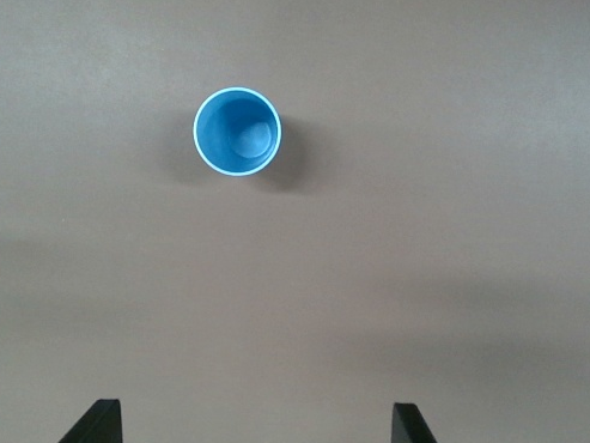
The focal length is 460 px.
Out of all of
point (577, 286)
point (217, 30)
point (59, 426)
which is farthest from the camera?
point (59, 426)

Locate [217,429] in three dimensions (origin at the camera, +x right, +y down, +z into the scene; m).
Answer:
(-0.099, 0.265, 0.576)

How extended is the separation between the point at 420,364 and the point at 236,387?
229 millimetres

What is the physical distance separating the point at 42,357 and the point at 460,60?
1.986 feet

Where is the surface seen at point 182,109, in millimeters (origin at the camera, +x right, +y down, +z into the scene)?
(-126, -124, 521)

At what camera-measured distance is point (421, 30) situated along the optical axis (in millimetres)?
504

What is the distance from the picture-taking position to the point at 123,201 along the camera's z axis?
53.7 centimetres

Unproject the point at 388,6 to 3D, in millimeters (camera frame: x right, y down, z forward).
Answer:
(99, -228, 501)

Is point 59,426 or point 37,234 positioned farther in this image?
point 59,426

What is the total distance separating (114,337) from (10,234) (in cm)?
17.3

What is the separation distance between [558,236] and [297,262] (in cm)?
30.3

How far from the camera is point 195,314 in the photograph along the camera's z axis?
1.820 ft

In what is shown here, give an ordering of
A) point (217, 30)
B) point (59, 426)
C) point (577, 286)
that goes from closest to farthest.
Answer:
point (217, 30), point (577, 286), point (59, 426)

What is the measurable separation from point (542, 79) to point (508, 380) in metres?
0.352

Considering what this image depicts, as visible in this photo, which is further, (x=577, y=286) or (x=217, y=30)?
(x=577, y=286)

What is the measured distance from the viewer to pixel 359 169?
0.526m

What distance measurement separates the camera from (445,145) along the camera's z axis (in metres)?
0.521

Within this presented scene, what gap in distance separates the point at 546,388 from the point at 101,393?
55.6cm

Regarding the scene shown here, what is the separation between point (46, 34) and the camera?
0.511 m

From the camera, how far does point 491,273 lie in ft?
1.773

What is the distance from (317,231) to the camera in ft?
1.764

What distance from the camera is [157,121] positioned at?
523 mm
